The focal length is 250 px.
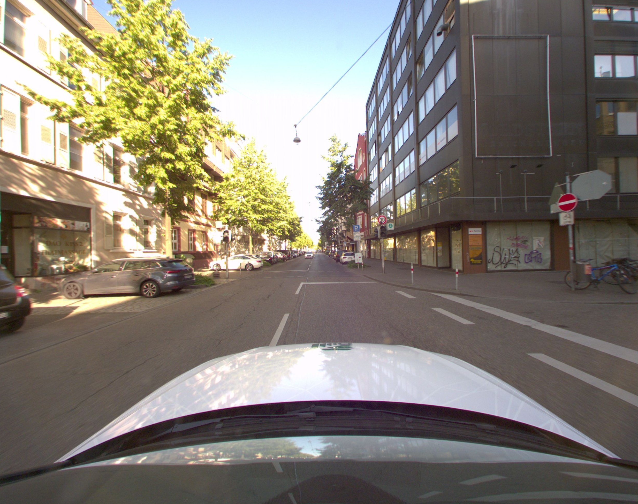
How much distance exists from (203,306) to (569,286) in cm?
1211

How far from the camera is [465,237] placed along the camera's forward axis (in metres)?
13.0

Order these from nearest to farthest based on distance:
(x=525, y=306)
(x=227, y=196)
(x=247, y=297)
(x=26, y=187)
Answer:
(x=525, y=306) < (x=247, y=297) < (x=26, y=187) < (x=227, y=196)

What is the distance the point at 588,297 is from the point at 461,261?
21.2 ft

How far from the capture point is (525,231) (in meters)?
12.9

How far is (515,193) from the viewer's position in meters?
12.7

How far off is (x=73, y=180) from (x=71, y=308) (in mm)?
8770

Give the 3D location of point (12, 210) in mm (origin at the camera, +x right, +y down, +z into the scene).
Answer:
(-12684, -1720, 10898)

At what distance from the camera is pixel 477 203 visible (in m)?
12.8

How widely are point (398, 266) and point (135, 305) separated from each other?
18058 mm

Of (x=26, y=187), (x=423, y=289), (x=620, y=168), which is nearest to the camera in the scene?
(x=423, y=289)

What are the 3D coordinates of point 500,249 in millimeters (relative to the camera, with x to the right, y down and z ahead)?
(9692, -117, 12977)

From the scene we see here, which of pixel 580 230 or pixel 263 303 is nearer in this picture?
pixel 263 303

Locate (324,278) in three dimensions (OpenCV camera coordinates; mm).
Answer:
(375, 1519, 14550)

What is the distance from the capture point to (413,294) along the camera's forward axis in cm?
873

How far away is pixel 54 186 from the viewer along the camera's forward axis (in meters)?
12.0

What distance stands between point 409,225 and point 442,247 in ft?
8.54

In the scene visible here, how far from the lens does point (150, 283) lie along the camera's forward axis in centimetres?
944

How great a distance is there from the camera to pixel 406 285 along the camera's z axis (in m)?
10.5

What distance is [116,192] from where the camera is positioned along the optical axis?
15481 millimetres

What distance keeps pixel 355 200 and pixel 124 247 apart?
60.1ft

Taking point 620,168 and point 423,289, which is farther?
point 620,168

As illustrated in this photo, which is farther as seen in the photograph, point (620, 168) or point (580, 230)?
point (620, 168)
